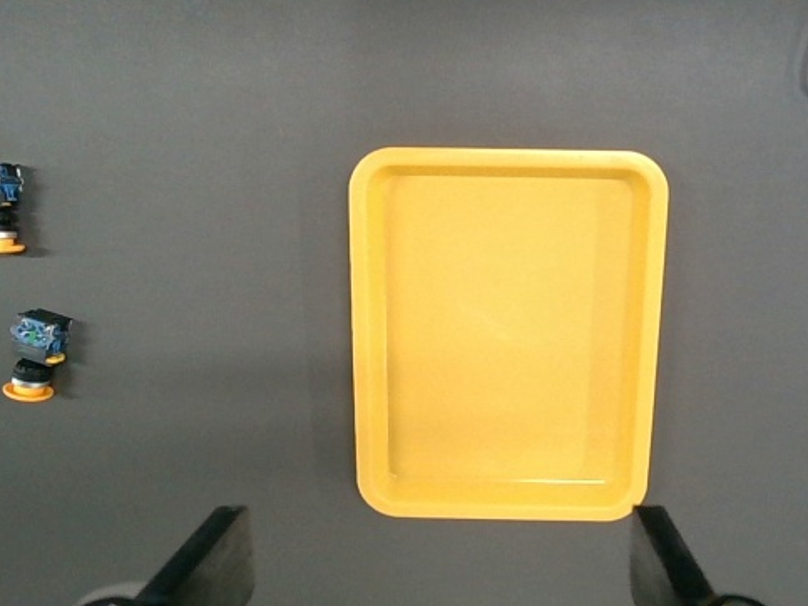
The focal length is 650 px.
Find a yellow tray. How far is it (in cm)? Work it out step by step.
Location: (509, 332)
Endpoints: (502, 519), (509, 150)
Apparent size = sqrt((509 - 502)**2 + (519 - 150)**2) = 369 px
Actual size ~ 33.5 cm
Depth = focal length * actual size / apparent size = 650 * 33.5 / 369 = 59.0 cm
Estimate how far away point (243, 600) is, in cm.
14.5
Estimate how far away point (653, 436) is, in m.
0.604
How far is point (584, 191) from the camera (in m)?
0.559
